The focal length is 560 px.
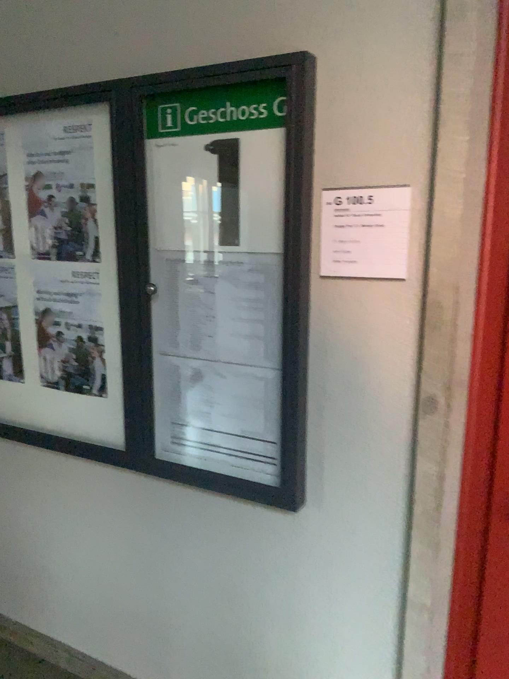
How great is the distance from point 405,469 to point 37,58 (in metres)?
1.60

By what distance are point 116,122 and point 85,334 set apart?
0.66 metres

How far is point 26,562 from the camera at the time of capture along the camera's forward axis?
217 centimetres

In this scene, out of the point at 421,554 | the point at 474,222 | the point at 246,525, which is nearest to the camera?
the point at 474,222

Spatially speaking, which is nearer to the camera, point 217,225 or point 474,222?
point 474,222

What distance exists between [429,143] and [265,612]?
135 centimetres

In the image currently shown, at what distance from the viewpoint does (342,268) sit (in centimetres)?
137

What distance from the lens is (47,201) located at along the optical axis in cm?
179

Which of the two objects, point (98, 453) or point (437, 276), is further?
point (98, 453)

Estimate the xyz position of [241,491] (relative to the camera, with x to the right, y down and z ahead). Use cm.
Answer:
(-3, 44, 156)

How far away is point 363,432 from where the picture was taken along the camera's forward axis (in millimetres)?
1421

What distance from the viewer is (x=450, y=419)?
1.31 meters

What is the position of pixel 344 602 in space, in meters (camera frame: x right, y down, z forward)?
(0.25, 0.73, 1.52)

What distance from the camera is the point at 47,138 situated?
1.75 m

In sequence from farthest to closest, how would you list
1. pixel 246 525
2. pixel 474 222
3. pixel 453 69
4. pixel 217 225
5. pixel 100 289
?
pixel 100 289 → pixel 246 525 → pixel 217 225 → pixel 474 222 → pixel 453 69

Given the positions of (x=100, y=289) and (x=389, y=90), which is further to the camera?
(x=100, y=289)

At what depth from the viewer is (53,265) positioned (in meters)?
1.83

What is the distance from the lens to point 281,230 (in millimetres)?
1409

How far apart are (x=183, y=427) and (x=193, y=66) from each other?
995 millimetres

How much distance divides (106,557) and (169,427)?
0.61m

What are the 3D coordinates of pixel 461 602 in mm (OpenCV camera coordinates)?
(526, 683, 1428)

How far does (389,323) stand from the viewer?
135 centimetres

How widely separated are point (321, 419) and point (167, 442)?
51 centimetres
